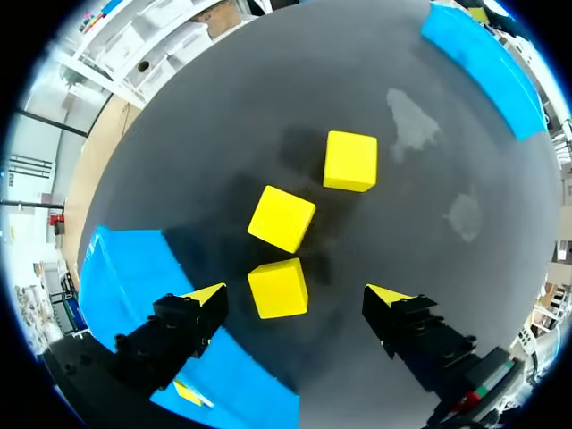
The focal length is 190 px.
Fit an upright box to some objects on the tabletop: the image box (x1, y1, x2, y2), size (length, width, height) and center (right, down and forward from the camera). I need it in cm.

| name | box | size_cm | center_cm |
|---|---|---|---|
| yellow cube | [324, 130, 377, 192] | [3.3, 3.1, 3.0] | [4.0, -3.2, 11.6] |

